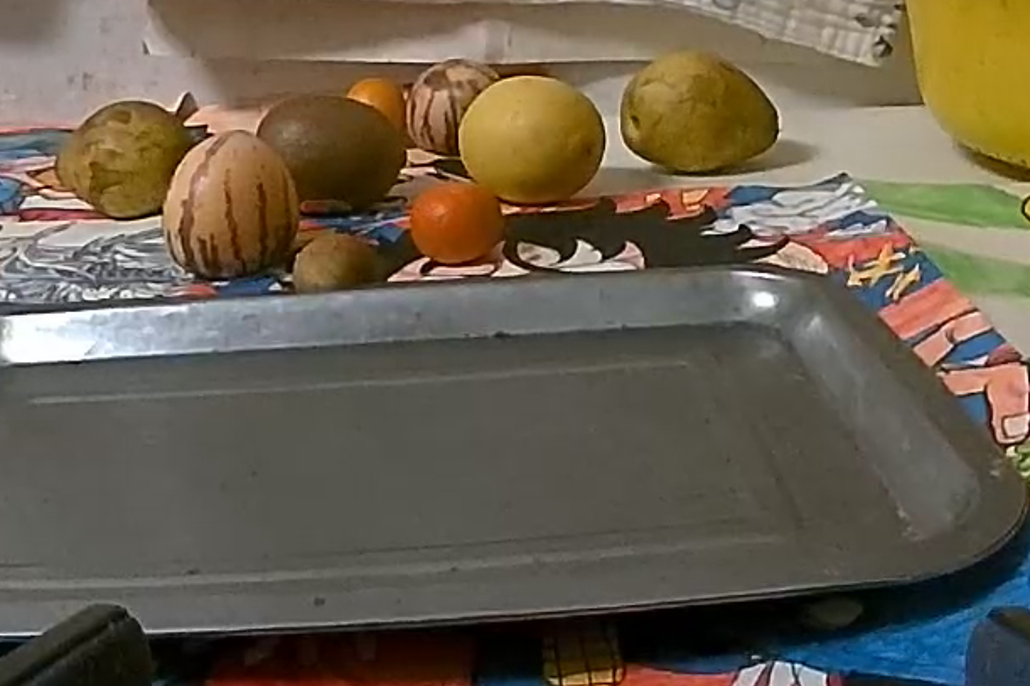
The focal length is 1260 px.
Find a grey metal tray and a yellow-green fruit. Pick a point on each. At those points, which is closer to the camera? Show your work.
Grey metal tray: at (472, 449), depth ≈ 32.5 cm
Yellow-green fruit: at (688, 115), depth ≈ 54.8 cm
Depths: 32.5 < 54.8
Answer: grey metal tray
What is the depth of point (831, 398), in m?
0.33
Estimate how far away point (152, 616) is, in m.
0.22
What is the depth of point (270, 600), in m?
0.23
